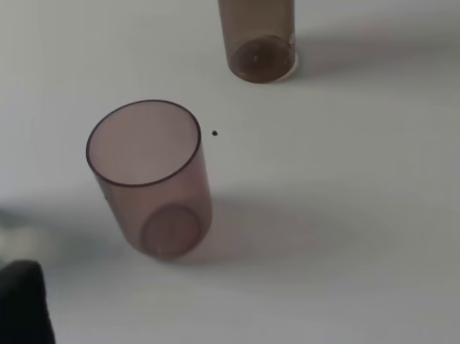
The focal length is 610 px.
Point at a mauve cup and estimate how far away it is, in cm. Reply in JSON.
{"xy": [146, 161], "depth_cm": 40.3}
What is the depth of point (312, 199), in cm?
43.8
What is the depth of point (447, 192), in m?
0.44
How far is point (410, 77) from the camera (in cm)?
53.2
